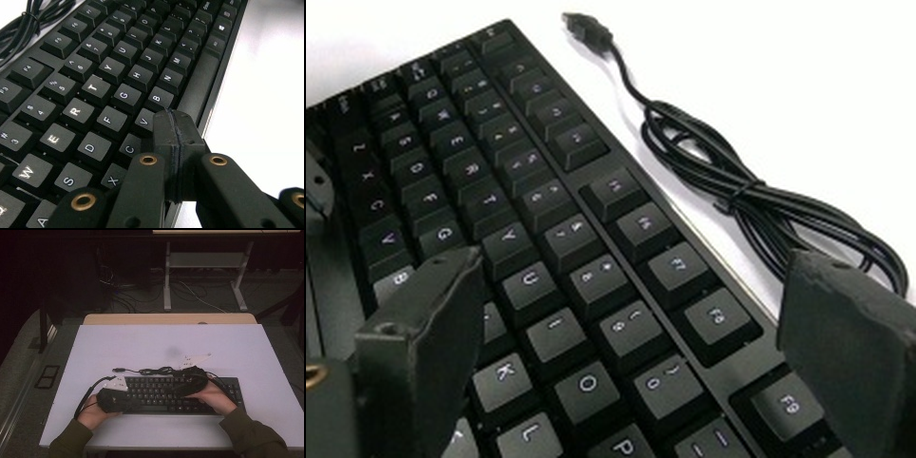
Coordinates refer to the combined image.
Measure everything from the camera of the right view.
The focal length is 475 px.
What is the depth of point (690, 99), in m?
0.21
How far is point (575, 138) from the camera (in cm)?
17.9
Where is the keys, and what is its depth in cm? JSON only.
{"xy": [531, 282], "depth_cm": 14.6}
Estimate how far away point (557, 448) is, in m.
0.12
